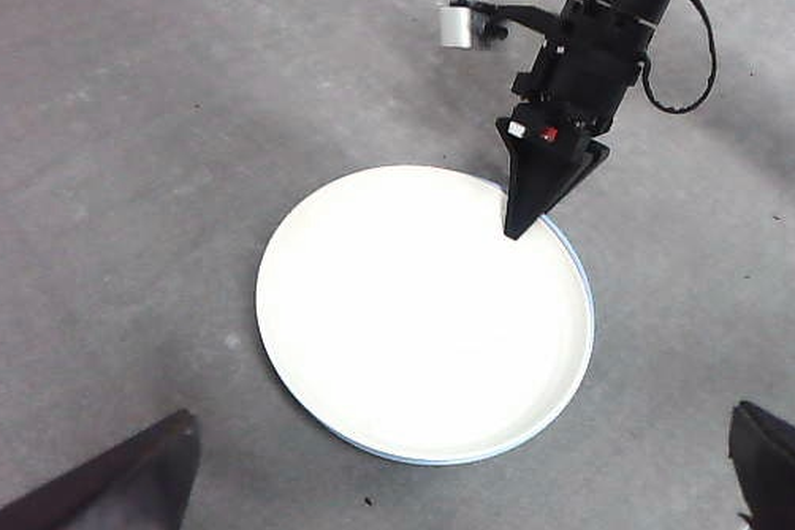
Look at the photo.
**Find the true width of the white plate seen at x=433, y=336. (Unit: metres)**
approx. 0.219 metres

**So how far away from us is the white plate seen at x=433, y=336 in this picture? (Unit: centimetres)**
approx. 46.3 centimetres

